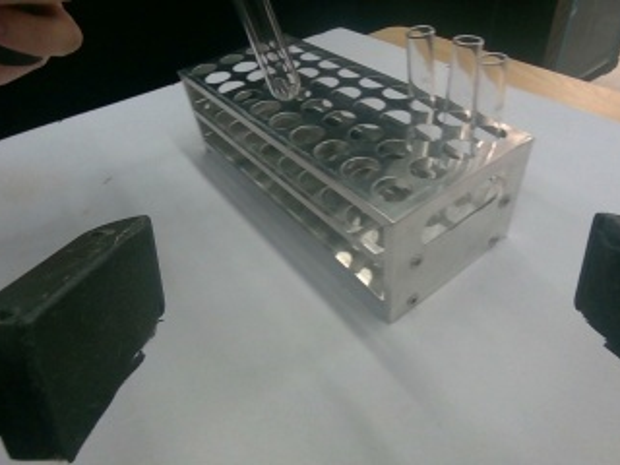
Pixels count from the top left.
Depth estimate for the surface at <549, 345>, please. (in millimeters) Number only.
204
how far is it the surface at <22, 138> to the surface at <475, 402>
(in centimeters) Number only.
47.2
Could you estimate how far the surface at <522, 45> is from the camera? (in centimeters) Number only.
129.2
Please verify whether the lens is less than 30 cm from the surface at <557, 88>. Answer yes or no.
no
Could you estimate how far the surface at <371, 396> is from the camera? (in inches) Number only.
7.8
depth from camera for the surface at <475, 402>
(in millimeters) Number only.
190
